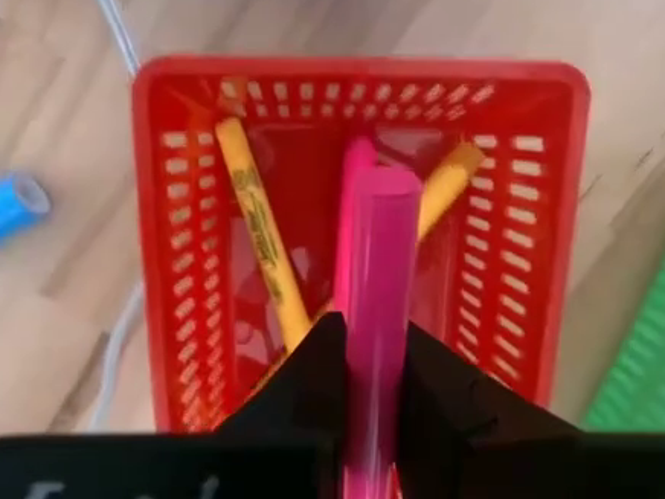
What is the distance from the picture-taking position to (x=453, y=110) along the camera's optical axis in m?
0.156

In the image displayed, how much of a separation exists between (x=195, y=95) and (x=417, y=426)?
10.2 cm

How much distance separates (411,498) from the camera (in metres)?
0.080

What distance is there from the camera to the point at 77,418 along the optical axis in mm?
196

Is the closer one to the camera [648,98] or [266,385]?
[266,385]

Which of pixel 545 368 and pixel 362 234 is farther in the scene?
pixel 545 368

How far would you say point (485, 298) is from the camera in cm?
17.1

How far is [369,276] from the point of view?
0.232 ft

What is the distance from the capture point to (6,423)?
0.638ft

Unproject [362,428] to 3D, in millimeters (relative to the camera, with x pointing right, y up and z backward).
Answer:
(5, -29, -79)

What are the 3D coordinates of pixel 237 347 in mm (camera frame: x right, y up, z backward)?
(-37, -38, -192)

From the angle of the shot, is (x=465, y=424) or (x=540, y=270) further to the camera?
(x=540, y=270)

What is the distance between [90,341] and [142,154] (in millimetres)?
102

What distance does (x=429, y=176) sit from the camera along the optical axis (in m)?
0.181

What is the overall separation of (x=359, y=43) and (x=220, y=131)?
5.7 cm

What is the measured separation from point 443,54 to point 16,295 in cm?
18.1

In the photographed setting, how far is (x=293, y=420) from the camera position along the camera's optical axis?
61mm

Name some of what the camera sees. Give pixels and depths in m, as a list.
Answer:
- red basket (179, 249): 0.140 m
- pink marker (374, 310): 0.073 m
